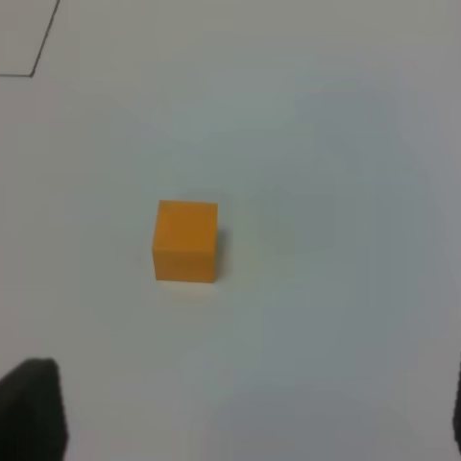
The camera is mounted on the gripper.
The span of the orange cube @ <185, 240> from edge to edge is 4.1 cm.
